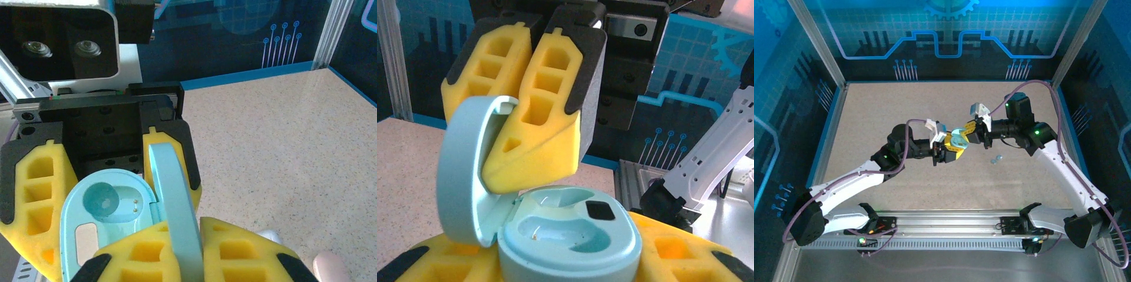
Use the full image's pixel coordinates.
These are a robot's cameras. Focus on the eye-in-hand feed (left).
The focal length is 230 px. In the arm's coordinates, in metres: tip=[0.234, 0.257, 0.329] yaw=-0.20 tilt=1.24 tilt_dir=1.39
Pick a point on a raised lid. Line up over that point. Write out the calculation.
Raised lid: pixel (174, 194)
Spot straight below the gripper: (192, 228)
Offset right in the image ≈ -0.004 m
Offset up in the image ≈ -0.002 m
Image right, in the arm's axes = (cos(yaw), sin(yaw)) = (cos(-0.20), sin(-0.20)) = (0.980, -0.199)
Image up, in the arm's axes = (-sin(yaw), cos(yaw)) = (0.199, 0.980)
Move = offset right × image right + offset up × image up = -0.004 × (0.980, -0.199) + (-0.002) × (0.199, 0.980) = (-0.004, -0.001) m
Goal = tip + move = (0.234, 0.257) + (-0.004, -0.001) = (0.230, 0.256) m
Length of the move = √((-0.004)² + (-0.001)²) = 0.004 m
Already lined up (within 0.02 m)? 0.004 < 0.02, so yes
